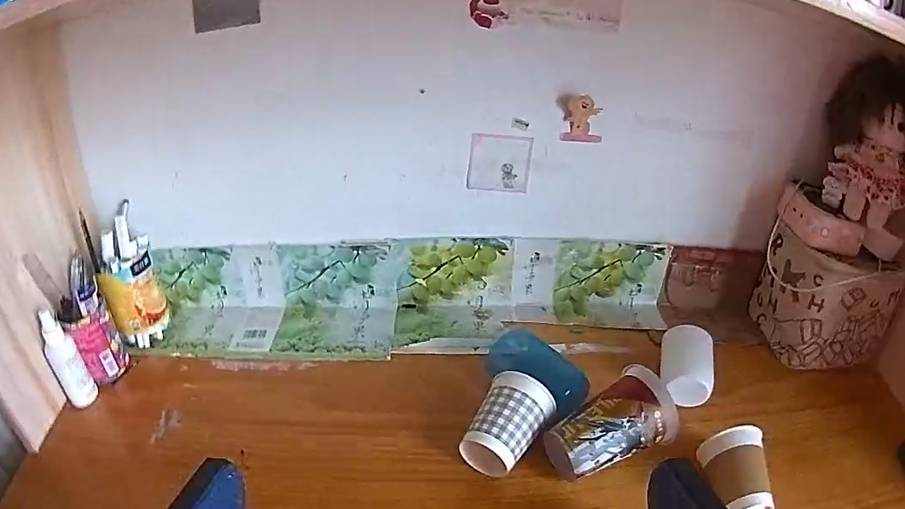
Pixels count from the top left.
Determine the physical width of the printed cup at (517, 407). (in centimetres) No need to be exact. 6 centimetres
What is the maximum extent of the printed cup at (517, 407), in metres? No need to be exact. 0.10 metres
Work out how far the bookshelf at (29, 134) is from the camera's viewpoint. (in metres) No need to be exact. 0.45 metres
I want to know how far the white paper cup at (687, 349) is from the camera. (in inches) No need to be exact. 22 inches
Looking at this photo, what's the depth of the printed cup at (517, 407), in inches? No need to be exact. 19 inches
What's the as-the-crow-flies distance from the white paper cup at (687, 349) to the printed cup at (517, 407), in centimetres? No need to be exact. 23 centimetres
